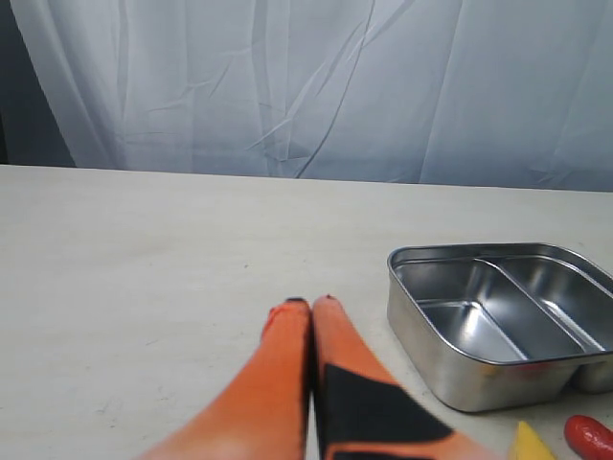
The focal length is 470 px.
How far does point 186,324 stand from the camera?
1.337ft

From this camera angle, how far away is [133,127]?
710mm

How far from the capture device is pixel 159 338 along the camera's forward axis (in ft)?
1.277

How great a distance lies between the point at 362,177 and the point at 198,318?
1.547ft

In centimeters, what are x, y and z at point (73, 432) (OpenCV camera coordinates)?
(-14.9, 14.4, 30.7)

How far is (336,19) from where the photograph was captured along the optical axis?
0.696m

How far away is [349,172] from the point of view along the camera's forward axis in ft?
2.660

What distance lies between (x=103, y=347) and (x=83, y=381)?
0.035m

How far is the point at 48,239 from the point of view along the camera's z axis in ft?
1.657

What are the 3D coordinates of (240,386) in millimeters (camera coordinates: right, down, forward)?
(-11, 29, 78)

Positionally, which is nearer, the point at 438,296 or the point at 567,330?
the point at 567,330

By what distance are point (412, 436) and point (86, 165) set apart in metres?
0.757

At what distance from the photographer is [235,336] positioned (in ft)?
1.315

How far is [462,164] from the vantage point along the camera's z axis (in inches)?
32.93

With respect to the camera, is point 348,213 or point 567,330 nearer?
point 567,330

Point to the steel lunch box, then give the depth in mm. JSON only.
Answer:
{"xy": [449, 364], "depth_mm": 344}

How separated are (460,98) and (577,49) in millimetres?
200

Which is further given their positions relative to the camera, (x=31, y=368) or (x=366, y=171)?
(x=366, y=171)
